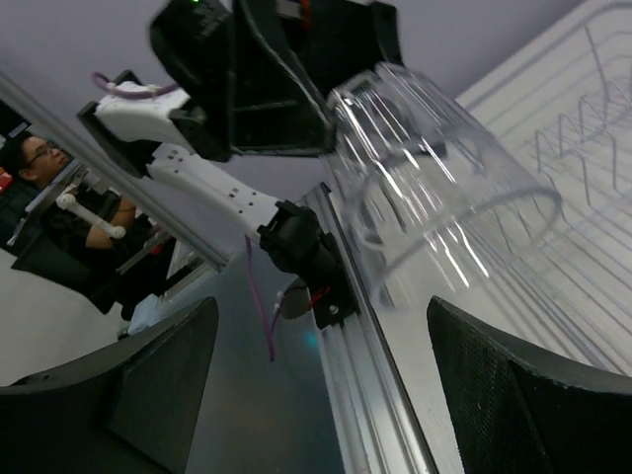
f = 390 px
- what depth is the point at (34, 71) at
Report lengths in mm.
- Approx. 638 mm
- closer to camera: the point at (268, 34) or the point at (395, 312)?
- The point at (268, 34)
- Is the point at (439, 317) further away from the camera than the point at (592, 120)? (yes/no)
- No
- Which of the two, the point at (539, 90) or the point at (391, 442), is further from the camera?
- The point at (539, 90)
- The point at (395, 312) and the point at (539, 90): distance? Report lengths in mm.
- Approx. 438 mm
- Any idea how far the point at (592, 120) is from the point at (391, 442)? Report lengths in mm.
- Approx. 486 mm
